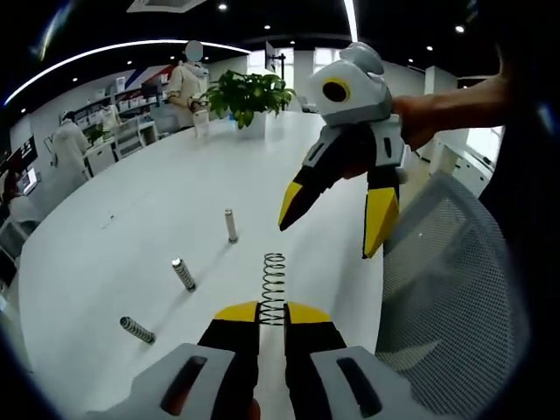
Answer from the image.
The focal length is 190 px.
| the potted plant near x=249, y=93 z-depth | 609 mm |
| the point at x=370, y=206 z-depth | 117 mm |
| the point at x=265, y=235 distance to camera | 304 mm |
